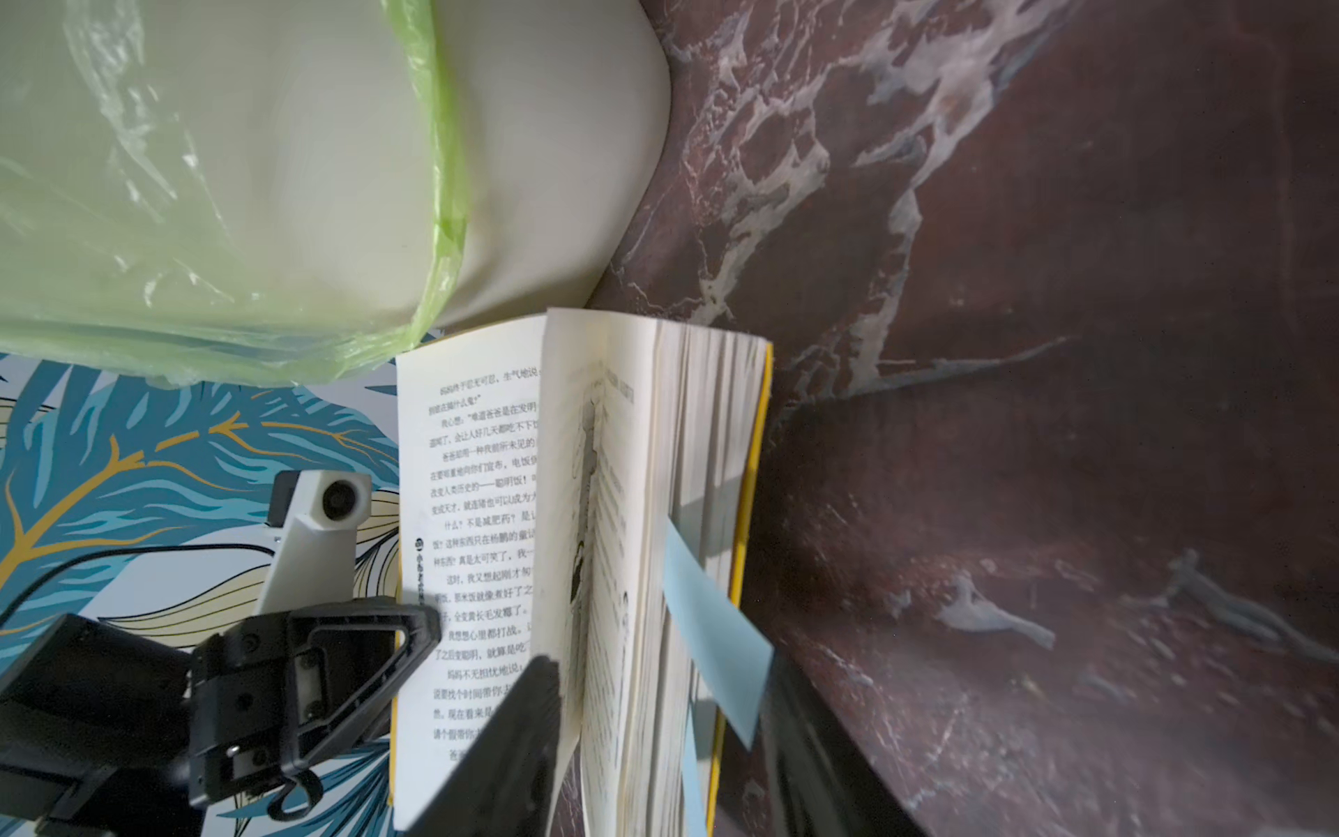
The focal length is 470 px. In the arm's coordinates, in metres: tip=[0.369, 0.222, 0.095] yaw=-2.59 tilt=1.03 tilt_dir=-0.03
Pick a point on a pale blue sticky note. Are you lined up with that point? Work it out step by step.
Pale blue sticky note: at (690, 782)
Going straight down, the gripper lands at: (712, 660)
Error right in the image ≈ -0.035 m
Error up in the image ≈ -0.053 m
Image right, in the arm's axes = (cos(yaw), sin(yaw)) = (cos(-2.59), sin(-2.59)) = (-0.852, -0.524)
Image up, in the arm's axes = (-sin(yaw), cos(yaw)) = (0.524, -0.852)
Move = error right × image right + error up × image up = -0.035 × (-0.852, -0.524) + (-0.053) × (0.524, -0.852) = (0.002, 0.063) m
Goal = tip + move = (0.369, 0.222) + (0.002, 0.063) = (0.371, 0.285) m
Length of the move = √(0.002² + 0.063²) = 0.063 m
Lined up (within 0.02 m)? 0.063 ≥ 0.02, so no
